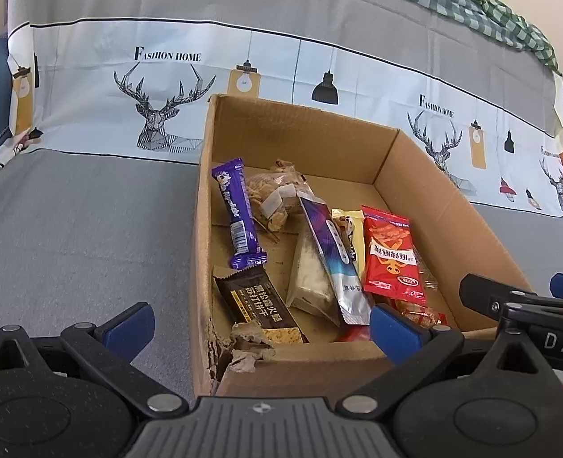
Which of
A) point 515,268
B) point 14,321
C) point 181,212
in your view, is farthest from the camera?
point 181,212

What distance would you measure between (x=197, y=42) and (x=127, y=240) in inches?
15.94

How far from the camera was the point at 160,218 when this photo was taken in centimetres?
38.7

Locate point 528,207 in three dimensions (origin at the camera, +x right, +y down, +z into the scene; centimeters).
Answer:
(70.6, -5.9, 75.2)

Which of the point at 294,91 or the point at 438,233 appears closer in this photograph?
the point at 438,233

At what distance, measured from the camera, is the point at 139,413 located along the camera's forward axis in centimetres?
5.5

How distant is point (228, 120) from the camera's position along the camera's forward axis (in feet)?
1.376

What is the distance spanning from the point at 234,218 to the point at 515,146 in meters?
0.941

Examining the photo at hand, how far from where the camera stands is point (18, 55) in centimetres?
36.3

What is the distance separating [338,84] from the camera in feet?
2.085

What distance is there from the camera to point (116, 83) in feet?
1.653

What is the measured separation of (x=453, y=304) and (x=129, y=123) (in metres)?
0.576

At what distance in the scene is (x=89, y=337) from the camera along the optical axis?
8.0 centimetres

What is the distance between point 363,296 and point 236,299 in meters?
0.113

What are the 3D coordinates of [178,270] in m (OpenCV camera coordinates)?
(-0.107, 0.043, 0.336)

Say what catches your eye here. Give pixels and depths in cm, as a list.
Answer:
- purple-and-silver sachet [334, 261]: 30.9 cm
- purple bar [239, 214]: 33.0 cm
- black biscuit bar [258, 308]: 26.7 cm
- red packet [390, 258]: 33.2 cm
- open cardboard box [421, 178]: 41.6 cm

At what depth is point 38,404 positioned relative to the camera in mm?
47

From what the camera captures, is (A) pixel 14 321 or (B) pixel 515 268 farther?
(B) pixel 515 268
